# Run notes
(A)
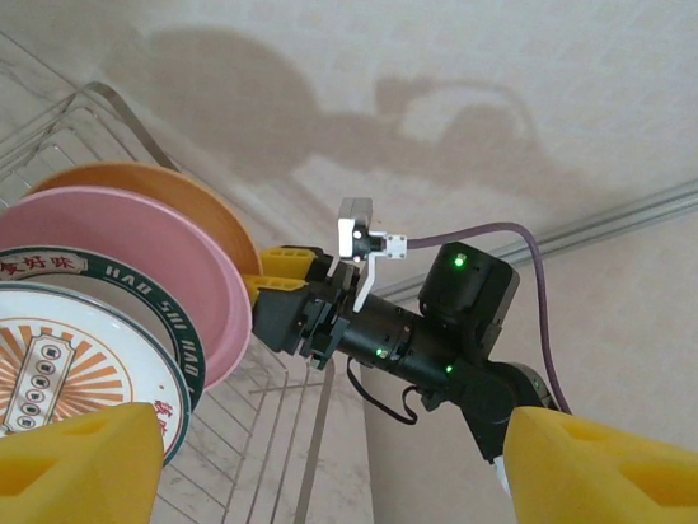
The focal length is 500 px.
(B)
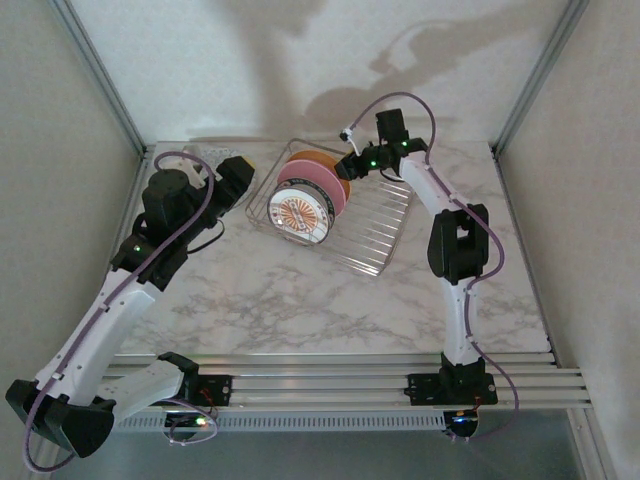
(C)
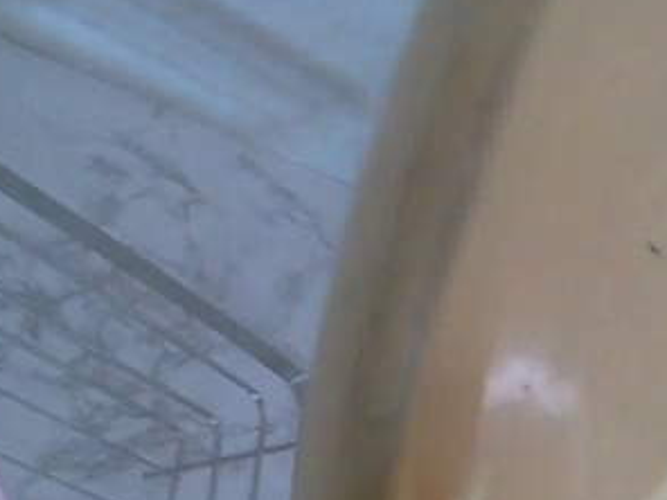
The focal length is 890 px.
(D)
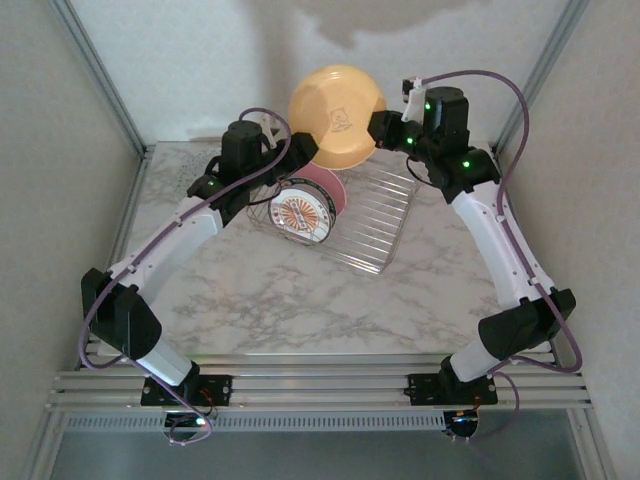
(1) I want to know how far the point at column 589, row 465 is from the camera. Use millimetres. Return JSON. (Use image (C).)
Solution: {"value_mm": 102}
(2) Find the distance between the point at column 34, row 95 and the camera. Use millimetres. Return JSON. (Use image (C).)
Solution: {"value_mm": 558}
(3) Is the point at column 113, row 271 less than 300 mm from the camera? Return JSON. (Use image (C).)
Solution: {"value": false}
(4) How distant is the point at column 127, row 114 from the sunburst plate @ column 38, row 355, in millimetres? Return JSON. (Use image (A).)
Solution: {"value_mm": 357}
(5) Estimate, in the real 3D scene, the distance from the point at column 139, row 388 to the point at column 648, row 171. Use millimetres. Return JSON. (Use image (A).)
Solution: {"value_mm": 740}
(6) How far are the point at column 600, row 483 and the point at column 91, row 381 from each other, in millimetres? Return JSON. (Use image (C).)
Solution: {"value_mm": 436}
